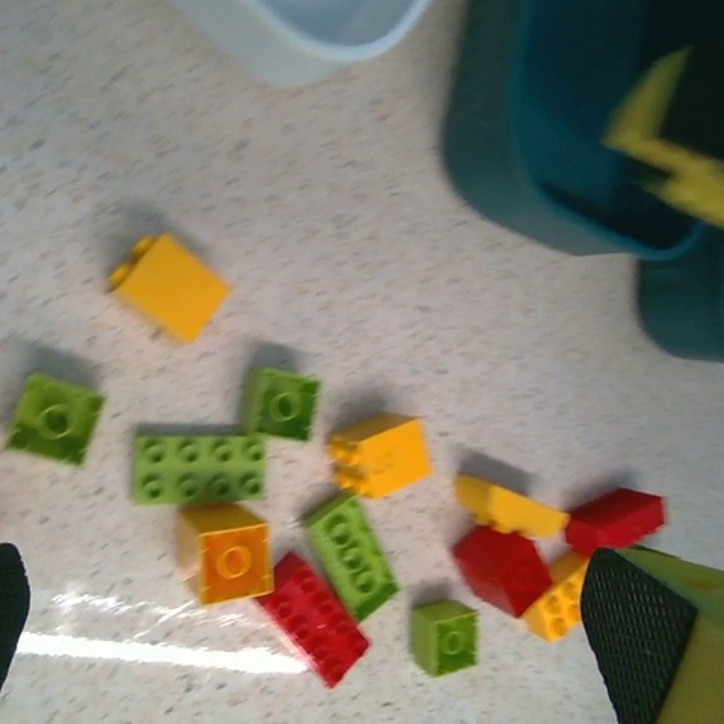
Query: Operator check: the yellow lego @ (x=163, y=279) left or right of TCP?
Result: left
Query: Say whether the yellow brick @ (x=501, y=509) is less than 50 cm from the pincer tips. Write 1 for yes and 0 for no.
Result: 1
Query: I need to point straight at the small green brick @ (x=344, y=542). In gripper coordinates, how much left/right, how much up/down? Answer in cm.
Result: right: 2.1 cm, down: 15.1 cm
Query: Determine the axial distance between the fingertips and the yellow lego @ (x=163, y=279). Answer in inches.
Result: 6.5 in
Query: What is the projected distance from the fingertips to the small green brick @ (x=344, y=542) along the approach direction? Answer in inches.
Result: 6.4 in
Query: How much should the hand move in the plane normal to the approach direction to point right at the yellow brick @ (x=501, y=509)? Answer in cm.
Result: right: 11.0 cm, down: 14.9 cm
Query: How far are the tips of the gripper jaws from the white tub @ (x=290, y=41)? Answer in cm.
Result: 21.0 cm
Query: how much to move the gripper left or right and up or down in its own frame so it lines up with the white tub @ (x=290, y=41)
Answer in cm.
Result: left: 0.7 cm, up: 8.1 cm
